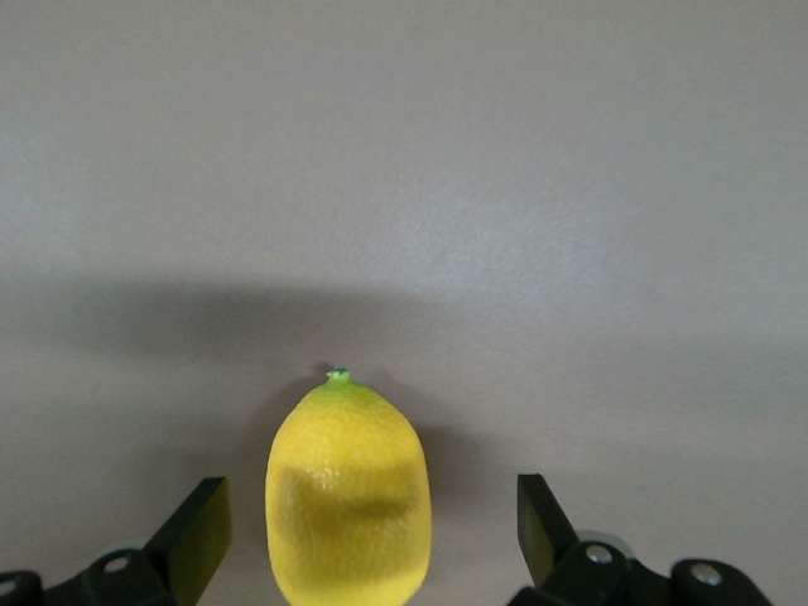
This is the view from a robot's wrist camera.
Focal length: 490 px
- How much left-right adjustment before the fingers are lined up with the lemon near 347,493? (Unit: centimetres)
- Left by 0.8 centimeters.
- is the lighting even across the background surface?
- No, there are soft shadows and a few brighter patches on it.
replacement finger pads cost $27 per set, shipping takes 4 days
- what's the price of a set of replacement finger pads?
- A set of replacement finger pads costs $27.
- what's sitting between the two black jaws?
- A yellow lemon with a greenish tip is between the jaws.
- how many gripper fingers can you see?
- Two gripper fingers are visible.
